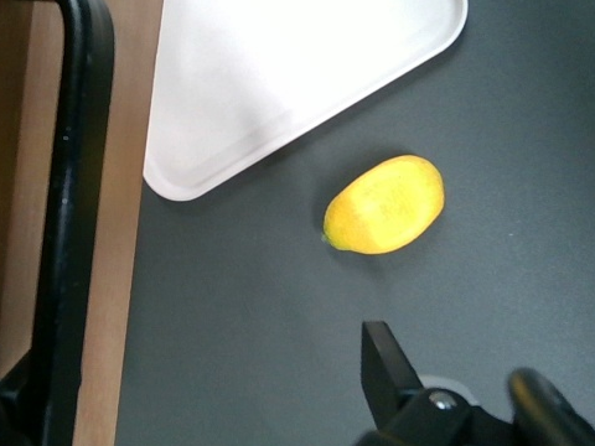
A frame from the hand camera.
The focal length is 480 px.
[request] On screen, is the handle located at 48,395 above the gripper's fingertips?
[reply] no
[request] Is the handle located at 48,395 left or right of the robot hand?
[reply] left
